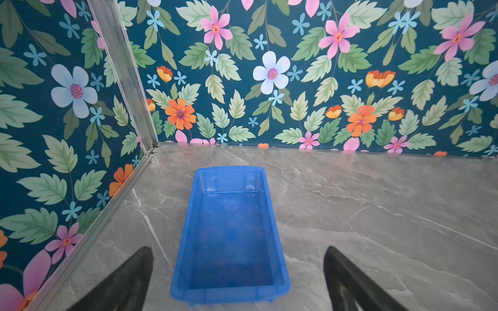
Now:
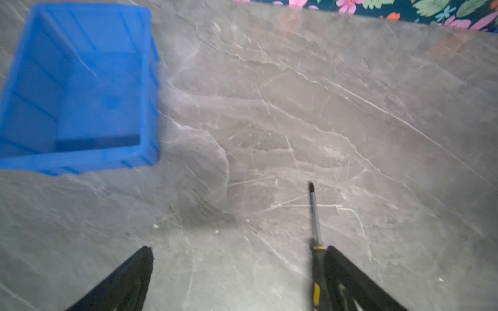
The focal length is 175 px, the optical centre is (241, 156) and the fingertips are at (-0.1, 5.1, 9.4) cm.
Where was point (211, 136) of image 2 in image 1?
[319, 271]
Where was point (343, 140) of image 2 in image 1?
[465, 282]
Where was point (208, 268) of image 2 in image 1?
out of view
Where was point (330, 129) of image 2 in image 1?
[443, 269]
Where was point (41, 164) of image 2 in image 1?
[209, 298]
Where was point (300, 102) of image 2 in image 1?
[393, 235]
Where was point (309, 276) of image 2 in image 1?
out of view
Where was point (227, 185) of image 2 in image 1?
out of view
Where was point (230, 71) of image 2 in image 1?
[317, 206]
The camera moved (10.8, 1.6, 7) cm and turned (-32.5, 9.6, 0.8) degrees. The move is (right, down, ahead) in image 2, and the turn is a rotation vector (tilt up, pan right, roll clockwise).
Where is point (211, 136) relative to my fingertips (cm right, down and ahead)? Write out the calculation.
Match in image 1: (319, 271)
Lens distortion: small
With the camera's turn undone = (319, 271) rotated by (32.5, -9.6, -0.8) degrees = (277, 155)
Parallax in x = 277 - 211 = 66 px
Pixels from centre = 277 - 241 = 36 px
Depth = (focal length × move right - pixels from centre × move ahead) / parallax = (175 × 10.8 - 36 × 7) / 66 = (1890 - 252) / 66 = 1638 / 66 = 24.8 cm
Right of the camera ≈ -4.2 cm
Down from the camera ≈ -2.5 cm
From the fingertips = (right, down, depth) - fingertips = (-4.2, -2.5, 24.8) - (-0.1, 5.1, 9.4) = (-4.1, -7.6, 15.4) cm
Is that point where the fingertips would close? no
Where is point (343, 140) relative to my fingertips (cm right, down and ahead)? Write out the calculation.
Match in image 1: (465, 282)
Lens distortion: small, but non-square pixels can throw off triangulation
Estimated depth ≈ 27.1 cm
Right of the camera ≈ 15.9 cm
Down from the camera ≈ -2.3 cm
From the fingertips = (right, down, depth) - fingertips = (15.9, -2.3, 27.1) - (-0.1, 5.1, 9.4) = (16.0, -7.4, 17.7) cm
Is that point where the fingertips would close? no
